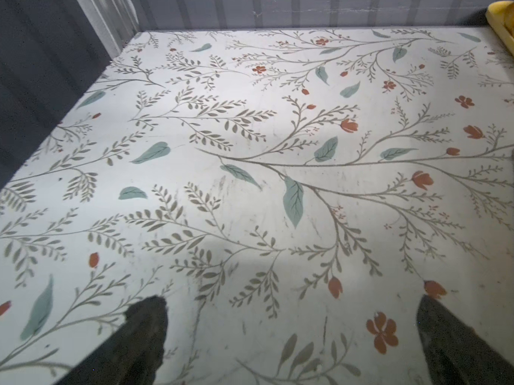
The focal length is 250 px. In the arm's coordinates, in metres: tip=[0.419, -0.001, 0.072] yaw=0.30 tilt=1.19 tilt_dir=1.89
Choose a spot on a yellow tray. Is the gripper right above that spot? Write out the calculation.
Yellow tray: at (496, 9)
Where the gripper would land: (293, 341)
Offset right in the picture ≈ 0.266 m
Offset up in the picture ≈ 0.327 m
Picture right, in the arm's axes = (cos(yaw), sin(yaw)) = (cos(0.30), sin(0.30)) = (0.955, 0.296)
Picture up, in the arm's axes = (-sin(yaw), cos(yaw)) = (-0.296, 0.955)
Move = offset right × picture right + offset up × picture up = 0.266 × (0.955, 0.296) + 0.327 × (-0.296, 0.955) = (0.157, 0.391) m
Goal = tip + move = (0.419, -0.001) + (0.157, 0.391) = (0.576, 0.390) m
Distance to move = √(0.157² + 0.391²) = 0.421 m
Lined up (within 0.02 m)? 0.421 ≥ 0.02, so no
